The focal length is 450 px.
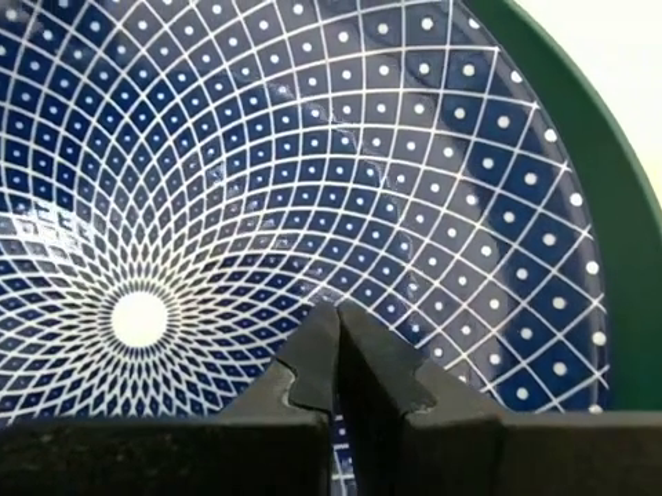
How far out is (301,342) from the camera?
0.269ft

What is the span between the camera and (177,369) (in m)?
0.13

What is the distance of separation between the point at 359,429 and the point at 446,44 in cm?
9.4

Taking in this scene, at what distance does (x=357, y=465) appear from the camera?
0.282 ft

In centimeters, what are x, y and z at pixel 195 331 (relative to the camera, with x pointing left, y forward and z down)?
(4.1, 13.3, 2.5)

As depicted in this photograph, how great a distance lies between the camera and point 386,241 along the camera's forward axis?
0.417ft

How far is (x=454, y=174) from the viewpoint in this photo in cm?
12.1

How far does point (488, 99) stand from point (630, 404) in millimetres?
78

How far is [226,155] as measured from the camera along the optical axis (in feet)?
0.44

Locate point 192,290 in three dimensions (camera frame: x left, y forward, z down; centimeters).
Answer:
(4.2, 13.4, 1.3)

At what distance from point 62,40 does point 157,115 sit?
31mm

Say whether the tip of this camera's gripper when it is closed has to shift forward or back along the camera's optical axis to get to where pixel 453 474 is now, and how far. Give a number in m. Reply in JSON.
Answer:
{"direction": "back", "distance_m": 0.064}

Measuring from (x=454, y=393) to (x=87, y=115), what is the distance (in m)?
0.12

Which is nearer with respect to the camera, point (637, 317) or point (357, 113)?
point (637, 317)

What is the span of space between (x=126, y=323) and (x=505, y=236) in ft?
0.36

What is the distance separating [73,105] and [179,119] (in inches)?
1.21

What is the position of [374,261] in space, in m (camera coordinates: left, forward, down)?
(-0.012, 0.128, 0.004)

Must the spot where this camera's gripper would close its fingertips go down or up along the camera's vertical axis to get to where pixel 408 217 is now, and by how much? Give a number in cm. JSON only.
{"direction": "up", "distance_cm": 2.6}

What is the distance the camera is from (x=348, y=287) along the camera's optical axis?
128 millimetres

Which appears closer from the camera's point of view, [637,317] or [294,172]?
[637,317]

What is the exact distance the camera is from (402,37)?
118mm

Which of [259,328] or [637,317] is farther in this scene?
[259,328]

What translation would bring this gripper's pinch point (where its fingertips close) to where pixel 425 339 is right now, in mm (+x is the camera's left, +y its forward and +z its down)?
(-20, 12, 7)

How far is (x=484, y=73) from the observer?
0.375 feet

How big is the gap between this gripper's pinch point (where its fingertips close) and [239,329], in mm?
39
